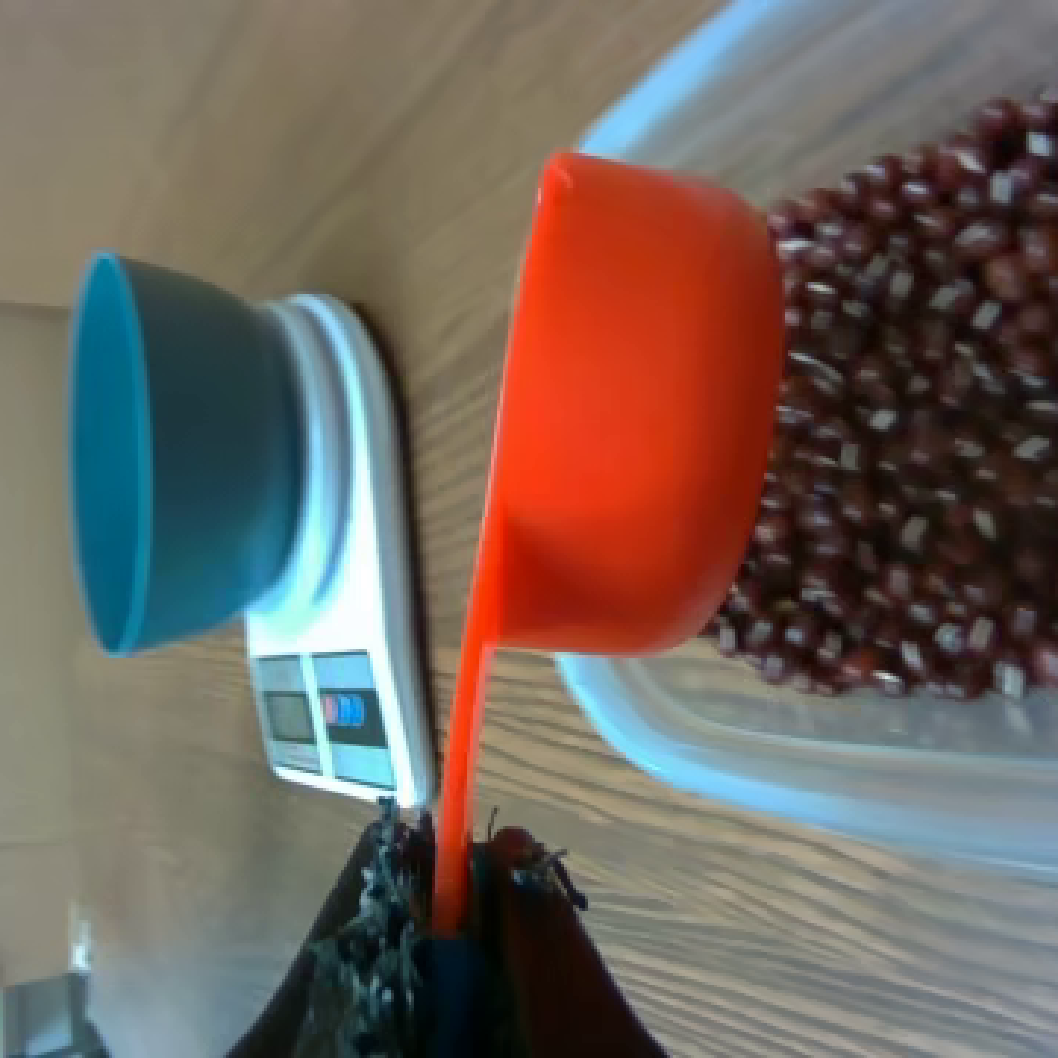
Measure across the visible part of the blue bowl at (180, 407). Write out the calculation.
Physical span ≈ 13.7 cm
Edges: (177, 274), (194, 632)
Span in pixels = sqrt((194 - 177)^2 + (632 - 274)^2) = 358 px
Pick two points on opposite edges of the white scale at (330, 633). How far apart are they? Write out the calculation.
Physical span ≈ 21.3 cm
Edges: (299, 294), (348, 795)
Span in pixels = sqrt((348 - 299)^2 + (795 - 294)^2) = 503 px
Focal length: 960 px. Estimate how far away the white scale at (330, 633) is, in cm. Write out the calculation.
Depth = focal length * physical span / span in pixels = 960 * 21.3 / 503 = 40.7 cm
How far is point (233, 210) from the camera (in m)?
0.58
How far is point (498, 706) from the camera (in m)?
0.33
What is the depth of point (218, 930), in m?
0.62
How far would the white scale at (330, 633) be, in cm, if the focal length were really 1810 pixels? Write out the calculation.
Depth = focal length * physical span / span in pixels = 1810 * 21.3 / 503 = 76.6 cm
